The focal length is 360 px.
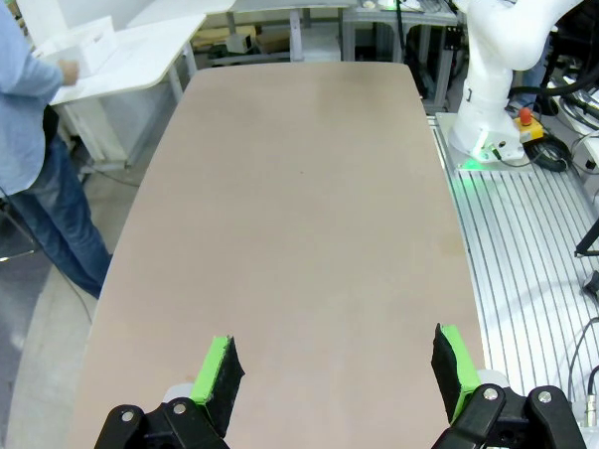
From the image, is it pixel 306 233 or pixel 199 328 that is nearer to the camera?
pixel 199 328

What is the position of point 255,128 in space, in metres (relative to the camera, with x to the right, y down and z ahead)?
(-0.096, -0.211, 0.770)

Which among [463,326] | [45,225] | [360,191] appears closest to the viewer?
[463,326]

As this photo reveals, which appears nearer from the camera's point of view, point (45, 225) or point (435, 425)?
point (435, 425)

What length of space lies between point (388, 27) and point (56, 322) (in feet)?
8.862

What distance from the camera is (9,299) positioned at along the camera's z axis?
1579mm

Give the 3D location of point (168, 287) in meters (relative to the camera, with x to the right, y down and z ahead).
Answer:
(-0.210, 0.100, 0.545)

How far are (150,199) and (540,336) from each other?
817 mm

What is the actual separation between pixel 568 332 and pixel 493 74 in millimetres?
586

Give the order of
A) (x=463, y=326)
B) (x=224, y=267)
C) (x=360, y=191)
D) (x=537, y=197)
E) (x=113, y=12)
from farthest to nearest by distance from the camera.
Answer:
(x=113, y=12) → (x=537, y=197) → (x=360, y=191) → (x=224, y=267) → (x=463, y=326)

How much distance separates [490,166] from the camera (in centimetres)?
84.0

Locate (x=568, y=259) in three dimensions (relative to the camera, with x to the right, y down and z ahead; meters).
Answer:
(0.620, 0.077, 0.665)

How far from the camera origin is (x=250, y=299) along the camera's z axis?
1.721 ft

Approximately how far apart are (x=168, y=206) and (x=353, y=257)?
1.171 ft

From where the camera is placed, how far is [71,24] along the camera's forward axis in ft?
4.627

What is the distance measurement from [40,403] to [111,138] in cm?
160.2

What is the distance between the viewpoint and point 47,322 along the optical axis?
1.493m

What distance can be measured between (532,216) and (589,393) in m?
0.444

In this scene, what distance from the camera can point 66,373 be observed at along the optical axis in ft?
4.370

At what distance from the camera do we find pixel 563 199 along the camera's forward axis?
77.3cm

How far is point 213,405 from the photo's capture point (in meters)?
0.100

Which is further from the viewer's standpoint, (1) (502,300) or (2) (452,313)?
(1) (502,300)

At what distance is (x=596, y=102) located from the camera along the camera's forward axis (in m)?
0.836
